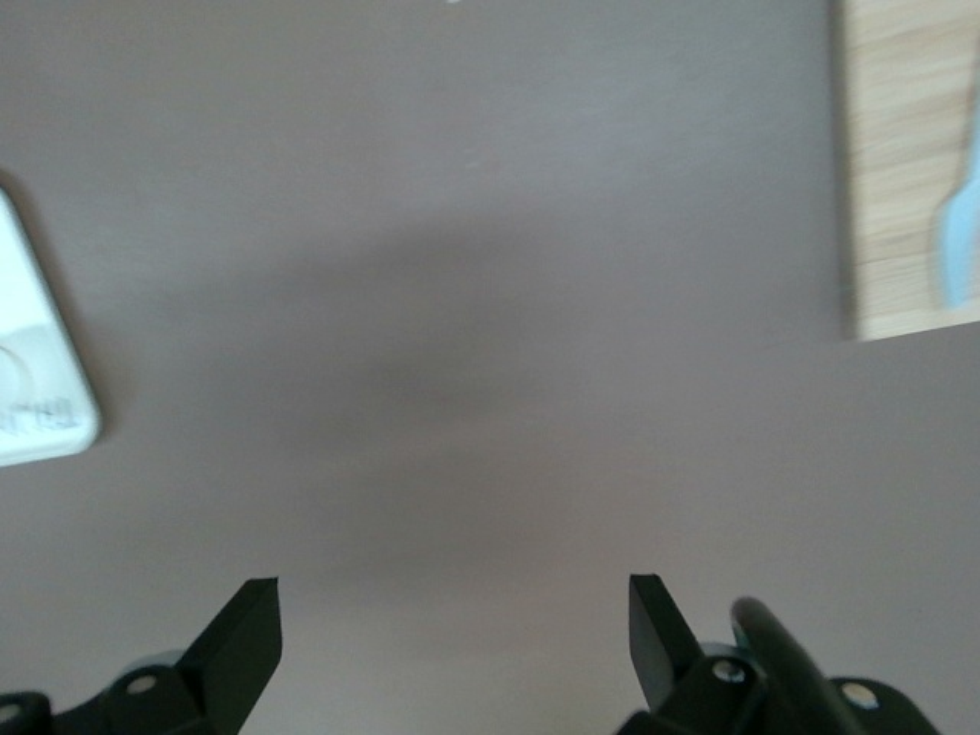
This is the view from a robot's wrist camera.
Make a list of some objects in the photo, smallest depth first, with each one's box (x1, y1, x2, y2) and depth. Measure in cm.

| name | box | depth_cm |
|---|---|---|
| wooden board | [842, 0, 980, 338] | 35.3 |
| white plastic box | [0, 190, 100, 467] | 46.2 |

